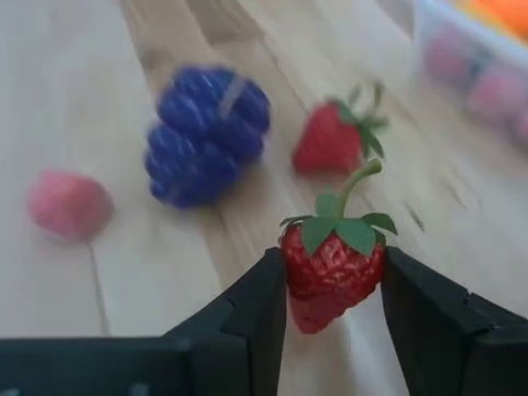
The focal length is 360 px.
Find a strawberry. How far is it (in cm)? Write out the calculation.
Position in the image: (338, 139)
Edges: (335, 100), (343, 172)
Apparent size = sqrt((343 - 335)**2 + (172 - 100)**2) = 72 px
Physical size ~ 3.5 cm
Depth = focal length * physical size / apparent size = 360 * 3.5 / 72 = 17.5 cm
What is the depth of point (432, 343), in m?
0.07
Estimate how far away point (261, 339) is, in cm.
6.6
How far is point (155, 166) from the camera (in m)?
0.15
